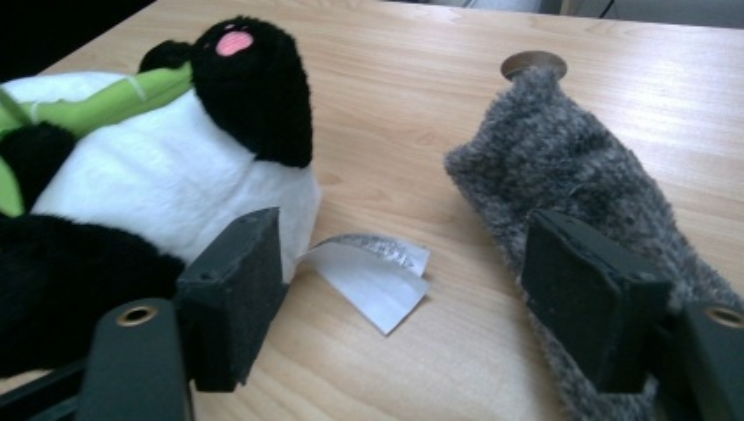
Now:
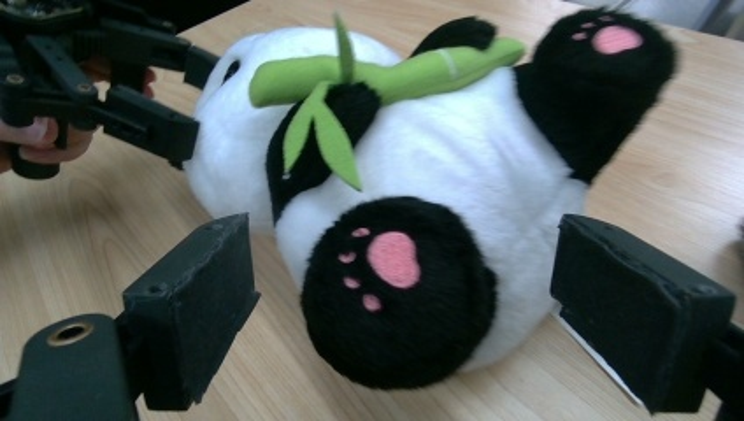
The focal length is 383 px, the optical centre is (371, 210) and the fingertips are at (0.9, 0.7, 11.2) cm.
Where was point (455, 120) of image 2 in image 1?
[131, 136]
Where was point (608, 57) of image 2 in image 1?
[226, 58]
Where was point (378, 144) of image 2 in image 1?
[64, 172]
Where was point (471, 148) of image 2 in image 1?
[139, 157]
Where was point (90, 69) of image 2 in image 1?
out of view
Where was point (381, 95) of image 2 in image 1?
[72, 128]
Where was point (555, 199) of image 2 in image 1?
[243, 182]
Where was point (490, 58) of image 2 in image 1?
[184, 74]
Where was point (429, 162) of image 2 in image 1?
[99, 178]
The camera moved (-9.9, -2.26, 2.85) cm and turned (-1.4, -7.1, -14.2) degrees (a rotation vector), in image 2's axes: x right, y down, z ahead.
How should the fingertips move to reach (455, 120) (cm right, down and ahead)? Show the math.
Same point in image 1: (131, 136)
Lens distortion: small
Corrected for the turn = (131, 136) rotated by (1.4, 7.1, 14.2) degrees = (215, 83)
Parallax in x = 215 - 455 = -240 px
Pixels from centre = 215 - 371 = -156 px
Depth = (focal length * move right - pixels from centre * move ahead) / parallax = (383 * (-9.9) - (-156) * 2.85) / (-240) = (-3791.7 - (-444.6)) / (-240) = -3347.1 / (-240) = 13.9 cm
Right of the camera = (x - centre x) * depth / focal length = (455 - 371) * 13.9 / 383 = 3.0 cm
Down from the camera = (y - centre y) * depth / focal length = (120 - 210) * 13.9 / 383 = -3.3 cm
From the fingertips = (right, down, depth) - fingertips = (3.0, -3.3, 13.9) - (0.9, 0.7, 11.2) = (2.1, -4.0, 2.7) cm
Between the fingers? no
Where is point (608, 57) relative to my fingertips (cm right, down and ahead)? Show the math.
Same point in image 1: (226, 58)
Lens distortion: small
Corrected for the turn = (226, 58) rotated by (1.4, 7.1, 14.2) degrees = (318, 28)
Parallax in x = 318 - 608 = -290 px
Pixels from centre = 318 - 371 = -53 px
Depth = (focal length * move right - pixels from centre * move ahead) / parallax = (383 * (-9.9) - (-53) * 2.85) / (-290) = (-3791.7 - (-151.05)) / (-290) = -3640.65 / (-290) = 12.6 cm
Right of the camera = (x - centre x) * depth / focal length = (608 - 371) * 12.6 / 383 = 7.8 cm
Down from the camera = (y - centre y) * depth / focal length = (57 - 210) * 12.6 / 383 = -5.0 cm
From the fingertips = (right, down, depth) - fingertips = (7.8, -5.0, 12.6) - (0.9, 0.7, 11.2) = (6.9, -5.7, 1.4) cm
Between the fingers? no
